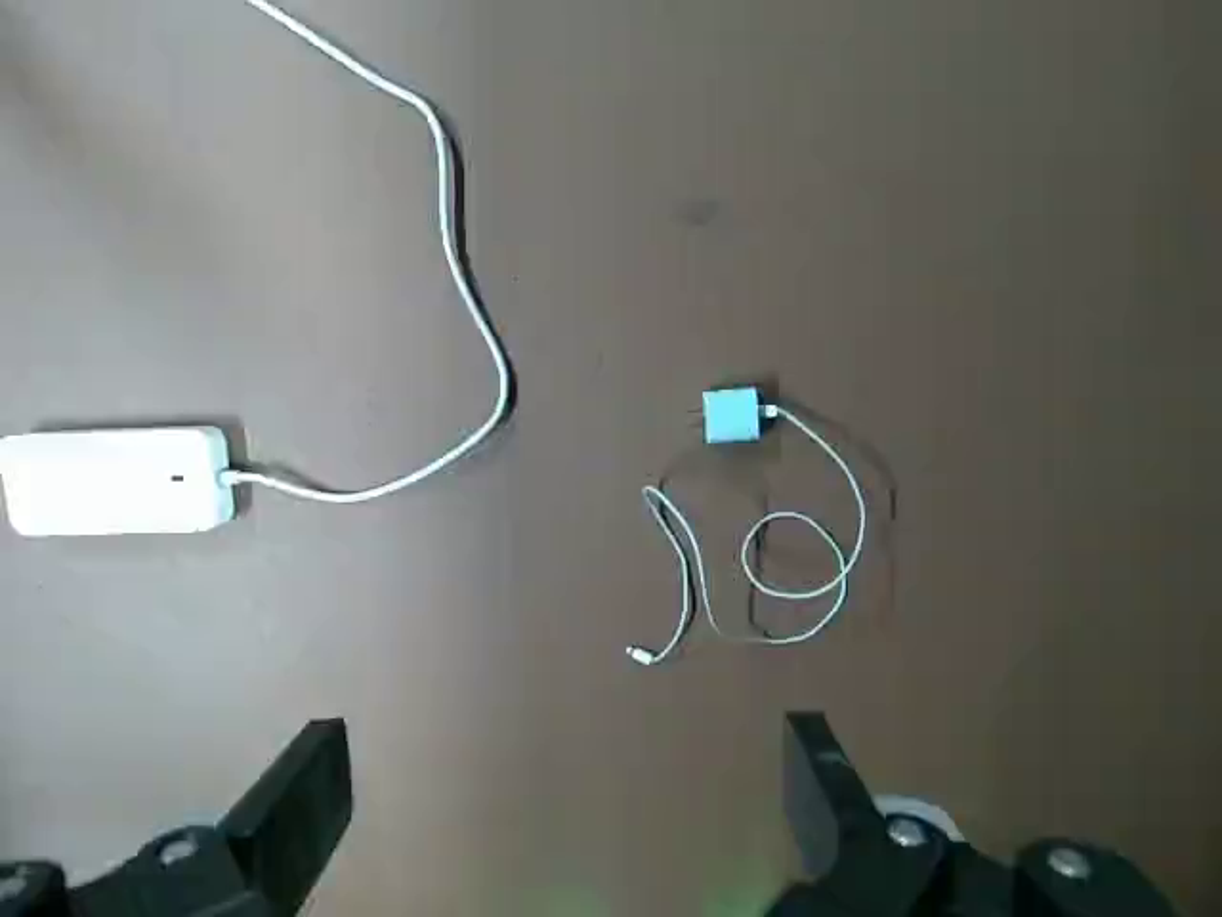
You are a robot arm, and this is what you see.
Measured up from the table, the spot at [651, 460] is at 0.0 inches.
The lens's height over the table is 24.6 inches.
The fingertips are 18.9 inches off the table.
